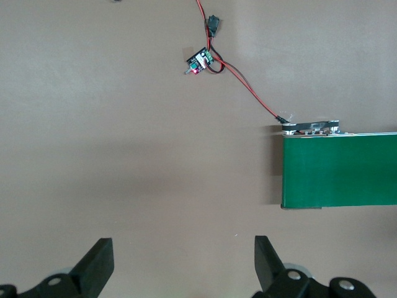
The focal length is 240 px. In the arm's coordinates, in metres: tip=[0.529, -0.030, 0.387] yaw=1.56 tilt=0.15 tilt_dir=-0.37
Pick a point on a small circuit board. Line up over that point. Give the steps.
Small circuit board: pixel (201, 60)
Going straight down, the gripper lands at: (205, 140)
Offset right in the image ~ -0.006 m
Offset up in the image ~ 0.170 m
Image right, in the arm's axes = (cos(yaw), sin(yaw)) = (cos(1.56), sin(1.56)) = (0.011, 1.000)
Image up, in the arm's axes = (-sin(yaw), cos(yaw)) = (-1.000, 0.011)
Move = offset right * image right + offset up * image up = -0.006 * (0.011, 1.000) + 0.170 * (-1.000, 0.011) = (-0.170, -0.004) m
Target = tip + move = (0.529, -0.030) + (-0.170, -0.004) = (0.359, -0.034) m
Distance to move = sqrt((-0.170)**2 + (-0.004)**2) = 0.170 m
Already lined up (within 0.02 m)? 0.170 >= 0.02, so no
